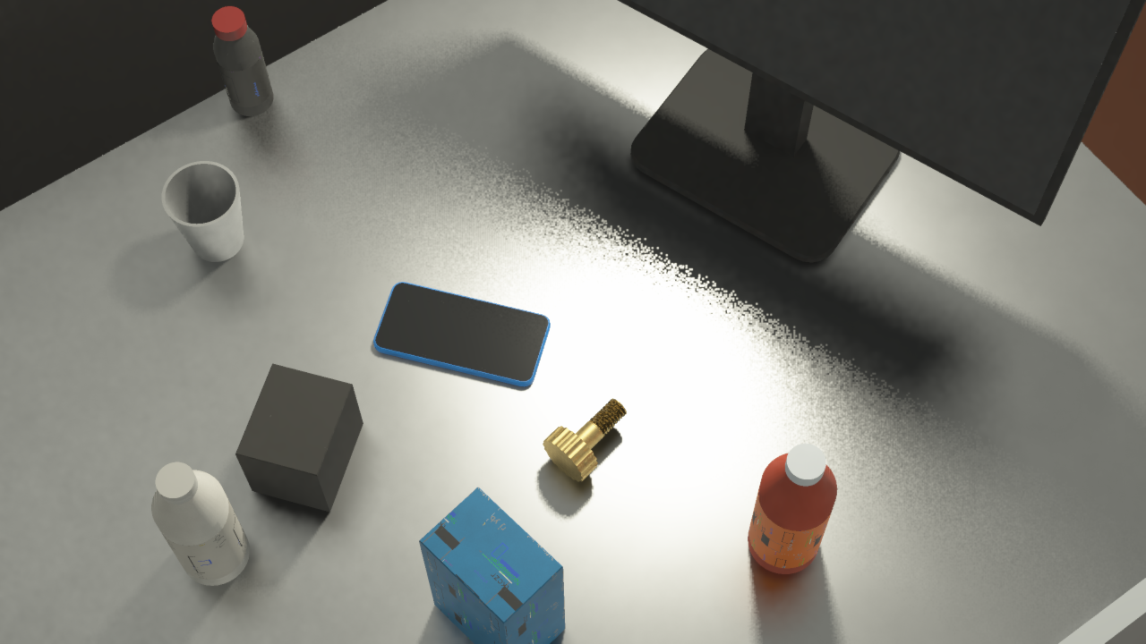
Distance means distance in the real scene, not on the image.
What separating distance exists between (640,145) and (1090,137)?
3.867ft

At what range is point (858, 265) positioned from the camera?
61.99 inches

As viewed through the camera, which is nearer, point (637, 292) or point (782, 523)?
point (782, 523)

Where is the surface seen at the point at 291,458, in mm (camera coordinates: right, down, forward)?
(-231, 112, 1399)

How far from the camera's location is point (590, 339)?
5.053 ft

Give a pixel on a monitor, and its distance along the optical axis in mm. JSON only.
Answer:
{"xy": [887, 80], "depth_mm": 1425}

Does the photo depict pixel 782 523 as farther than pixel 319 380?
No

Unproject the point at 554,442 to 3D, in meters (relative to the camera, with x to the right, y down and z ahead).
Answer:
(-0.016, 0.102, 1.445)

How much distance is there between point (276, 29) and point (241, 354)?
0.53 metres

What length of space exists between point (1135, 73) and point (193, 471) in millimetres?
1791

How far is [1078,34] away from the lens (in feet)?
4.10

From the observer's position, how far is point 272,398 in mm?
1424

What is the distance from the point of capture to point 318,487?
141.5 centimetres

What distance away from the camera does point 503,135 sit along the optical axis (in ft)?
5.39

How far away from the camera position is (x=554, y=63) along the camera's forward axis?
168.4cm

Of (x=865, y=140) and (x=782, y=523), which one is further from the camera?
(x=865, y=140)

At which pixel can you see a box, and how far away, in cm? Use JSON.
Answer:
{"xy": [300, 437], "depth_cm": 140.7}

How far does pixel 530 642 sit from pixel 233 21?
63.1 centimetres

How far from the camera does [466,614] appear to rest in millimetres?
1343
